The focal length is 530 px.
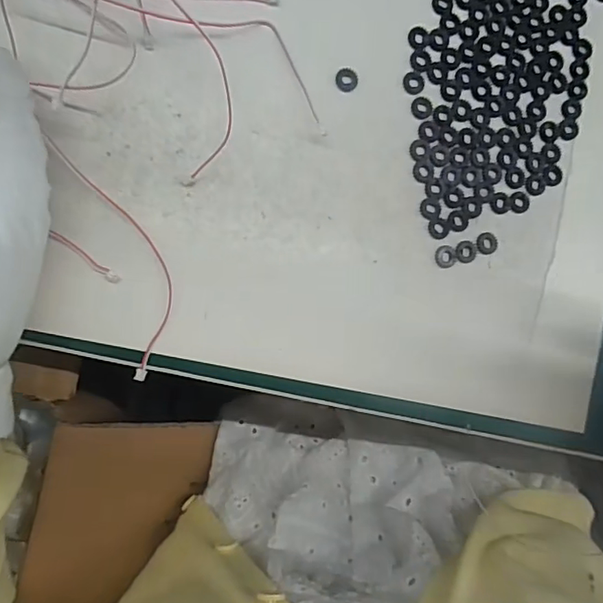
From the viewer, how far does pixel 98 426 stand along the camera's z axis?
0.305 metres

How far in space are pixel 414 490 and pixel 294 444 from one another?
0.096 meters

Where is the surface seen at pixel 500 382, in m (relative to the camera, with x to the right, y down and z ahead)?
(0.099, 0.040, 0.262)

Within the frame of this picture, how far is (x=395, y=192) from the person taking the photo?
25.2 cm

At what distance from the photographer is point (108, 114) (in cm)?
23.0

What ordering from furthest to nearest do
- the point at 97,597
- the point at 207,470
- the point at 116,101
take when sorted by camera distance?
the point at 207,470, the point at 97,597, the point at 116,101

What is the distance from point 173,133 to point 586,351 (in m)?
0.229

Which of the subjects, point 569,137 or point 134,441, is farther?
point 134,441

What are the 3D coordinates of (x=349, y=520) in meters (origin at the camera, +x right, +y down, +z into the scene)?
(0.031, 0.142, 0.340)

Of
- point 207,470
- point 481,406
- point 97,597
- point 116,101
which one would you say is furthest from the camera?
point 207,470

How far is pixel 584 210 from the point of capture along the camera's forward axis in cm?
26.9

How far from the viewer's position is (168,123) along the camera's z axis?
23.4cm

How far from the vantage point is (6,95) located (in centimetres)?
18.8

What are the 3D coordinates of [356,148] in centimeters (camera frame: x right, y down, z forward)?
(2.6, -7.3, 25.0)

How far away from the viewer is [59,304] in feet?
0.721

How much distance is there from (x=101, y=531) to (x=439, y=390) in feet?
0.708

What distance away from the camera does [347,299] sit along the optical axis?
0.805 ft

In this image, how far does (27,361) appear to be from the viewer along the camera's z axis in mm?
268

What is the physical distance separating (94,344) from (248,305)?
0.068 metres

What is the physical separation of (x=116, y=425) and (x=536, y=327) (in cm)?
24.3

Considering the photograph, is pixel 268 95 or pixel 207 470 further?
pixel 207 470

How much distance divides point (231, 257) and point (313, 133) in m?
0.070

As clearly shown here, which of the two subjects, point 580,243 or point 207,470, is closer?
point 580,243
